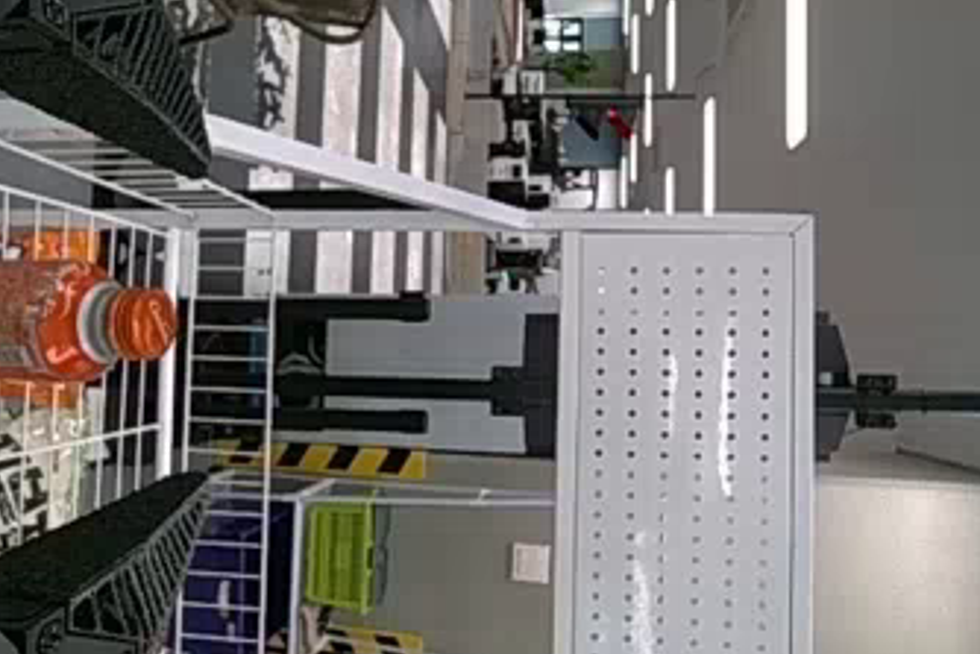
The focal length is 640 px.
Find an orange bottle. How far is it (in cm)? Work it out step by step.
Pixel: (27, 318)
Opposite edges: (52, 262), (52, 379)
Span in pixels = 379 - 262 = 117 px
Actual span ~ 6.0 cm
Distance from the camera = focal length * actual span / span in pixels = 640 * 6.0 / 117 = 32.8 cm
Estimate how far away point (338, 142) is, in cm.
341.4
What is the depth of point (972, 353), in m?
2.267
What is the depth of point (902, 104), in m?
2.859
